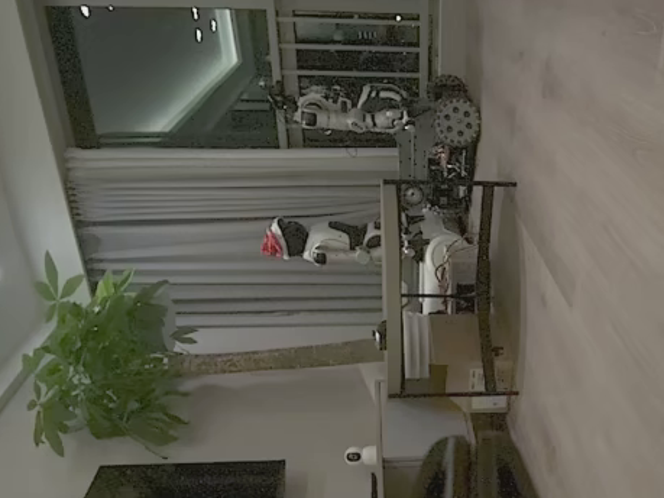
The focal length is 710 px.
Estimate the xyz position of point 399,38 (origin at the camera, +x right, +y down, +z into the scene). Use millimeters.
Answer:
(377, -1105, 3996)

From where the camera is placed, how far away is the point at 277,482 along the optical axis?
2.93 meters

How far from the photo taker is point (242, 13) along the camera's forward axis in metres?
4.06

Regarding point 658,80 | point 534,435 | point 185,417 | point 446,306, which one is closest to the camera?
point 658,80

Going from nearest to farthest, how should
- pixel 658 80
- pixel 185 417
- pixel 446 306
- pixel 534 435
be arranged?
pixel 658 80 → pixel 534 435 → pixel 446 306 → pixel 185 417

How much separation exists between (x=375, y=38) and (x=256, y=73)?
66.5 centimetres

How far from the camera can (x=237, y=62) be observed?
4159mm

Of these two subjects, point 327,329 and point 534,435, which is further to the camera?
point 327,329

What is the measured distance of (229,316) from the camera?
163.27 inches

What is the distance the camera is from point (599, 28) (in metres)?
1.55

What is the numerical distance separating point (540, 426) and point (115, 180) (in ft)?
9.05

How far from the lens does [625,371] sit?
1382mm

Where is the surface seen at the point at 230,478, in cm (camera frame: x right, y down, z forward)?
(-41.3, 95.0, 301.7)

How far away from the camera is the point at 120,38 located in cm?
418.1

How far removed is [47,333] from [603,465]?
3410mm

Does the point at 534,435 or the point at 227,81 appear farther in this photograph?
the point at 227,81

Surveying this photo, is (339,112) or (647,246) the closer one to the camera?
(647,246)

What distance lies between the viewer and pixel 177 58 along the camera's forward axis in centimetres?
419.2

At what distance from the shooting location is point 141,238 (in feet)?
13.56

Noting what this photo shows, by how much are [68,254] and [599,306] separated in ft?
11.08

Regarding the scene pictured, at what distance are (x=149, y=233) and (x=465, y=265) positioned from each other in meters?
1.81

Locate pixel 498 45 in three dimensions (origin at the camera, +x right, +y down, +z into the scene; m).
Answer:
(0.635, -0.767, 2.786)

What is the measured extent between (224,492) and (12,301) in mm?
1892
